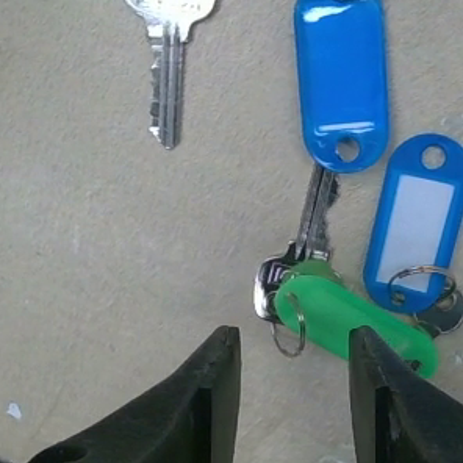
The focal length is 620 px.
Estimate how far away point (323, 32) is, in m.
0.150
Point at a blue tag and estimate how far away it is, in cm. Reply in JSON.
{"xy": [338, 32], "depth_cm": 15.0}
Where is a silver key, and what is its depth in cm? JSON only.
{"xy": [171, 3], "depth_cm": 15.8}
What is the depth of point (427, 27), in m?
0.152
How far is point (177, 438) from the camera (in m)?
0.081
